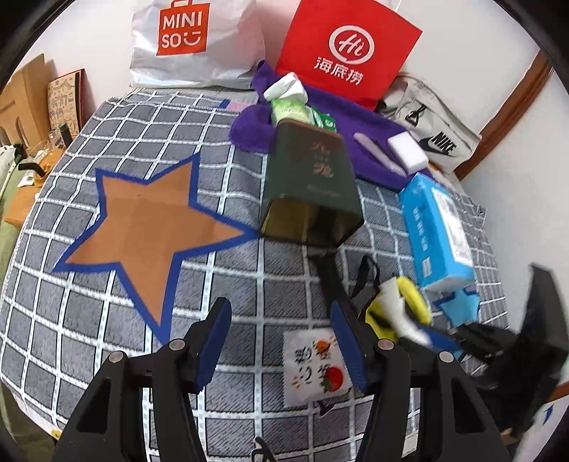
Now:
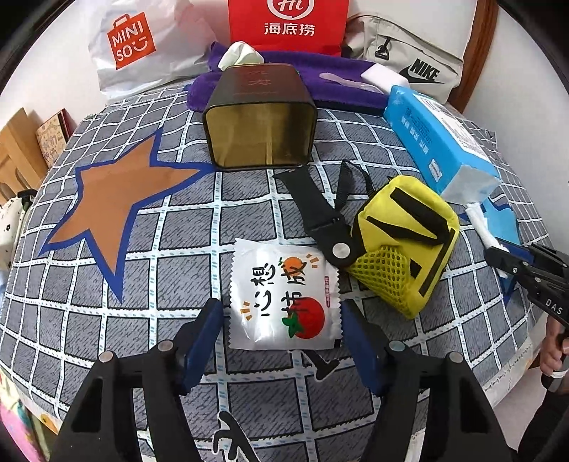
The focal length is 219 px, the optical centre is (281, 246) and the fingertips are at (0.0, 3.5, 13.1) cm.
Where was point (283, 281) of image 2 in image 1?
[317, 359]
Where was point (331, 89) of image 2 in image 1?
[366, 166]
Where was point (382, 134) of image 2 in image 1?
[394, 218]
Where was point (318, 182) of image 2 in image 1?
[340, 270]
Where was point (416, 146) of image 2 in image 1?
[418, 239]
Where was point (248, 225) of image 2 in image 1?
[286, 303]
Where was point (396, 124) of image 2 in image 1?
[407, 209]
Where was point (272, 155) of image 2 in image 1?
[307, 233]
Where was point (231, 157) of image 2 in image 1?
[273, 227]
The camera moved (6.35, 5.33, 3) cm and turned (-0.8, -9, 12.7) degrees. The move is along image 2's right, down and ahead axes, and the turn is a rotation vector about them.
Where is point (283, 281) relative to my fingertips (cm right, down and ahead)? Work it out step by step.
In image 1: (317, 359)
Lens distortion: too large to triangulate
Depth ≈ 12.1 cm
Right of the camera = (x − centre x) × depth / focal length = (283 − 281) × 12.1 / 219 = 0.1 cm
Down from the camera = (y − centre y) × depth / focal length = (281 − 246) × 12.1 / 219 = 1.9 cm
Offset = (right, down, depth) − fingertips = (0.1, 1.9, 12.1) − (0.0, 3.5, 13.1) = (0.1, -1.6, -1.0) cm
Between the fingers? maybe
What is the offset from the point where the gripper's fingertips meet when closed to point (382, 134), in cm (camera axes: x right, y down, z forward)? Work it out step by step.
In image 1: (394, 218)
Lens distortion: too large to triangulate
Depth ≈ 21.6 cm
Right of the camera ≈ 12.2 cm
Down from the camera ≈ -13.4 cm
Offset = (right, down, depth) − fingertips = (12.2, -13.4, 21.6) − (0.0, 3.5, 13.1) = (12.2, -16.9, 8.5) cm
Between the fingers? no
